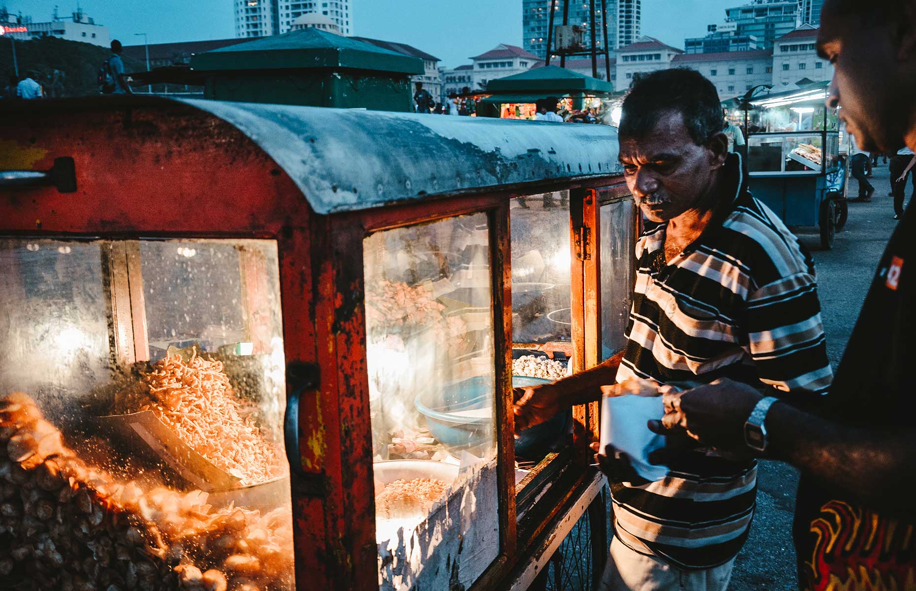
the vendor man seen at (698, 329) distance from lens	5.1 ft
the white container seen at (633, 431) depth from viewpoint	4.6 ft
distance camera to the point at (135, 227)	4.2 ft
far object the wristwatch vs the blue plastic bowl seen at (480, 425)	the blue plastic bowl
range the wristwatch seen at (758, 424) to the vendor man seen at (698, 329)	1.2 ft
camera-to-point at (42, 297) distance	5.0 ft
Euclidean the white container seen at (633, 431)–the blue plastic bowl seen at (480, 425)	1.5 ft
